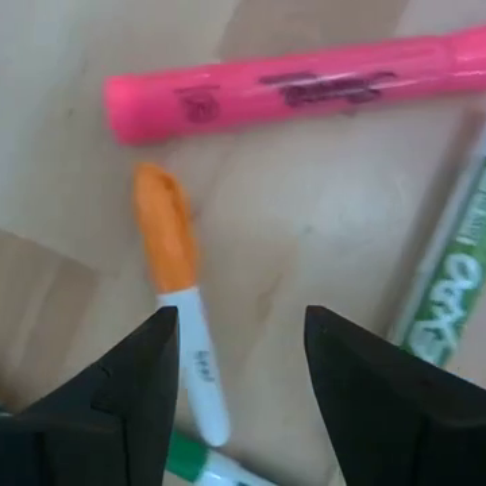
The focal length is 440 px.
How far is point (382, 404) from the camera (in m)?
0.069
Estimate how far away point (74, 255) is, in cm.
13.4
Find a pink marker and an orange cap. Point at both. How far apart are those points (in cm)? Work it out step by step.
Pink marker: pixel (320, 81), depth ≈ 11.6 cm
Orange cap: pixel (169, 243), depth ≈ 12.5 cm
Difference in the image plane ≈ 5.9 cm
Depth difference = 12.5 - 11.6 = 0.9 cm
Distance = √(difference in the image plane² + depth difference²) = √(5.9² + 0.9²) = 6.0 cm
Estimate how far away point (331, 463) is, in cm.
14.1
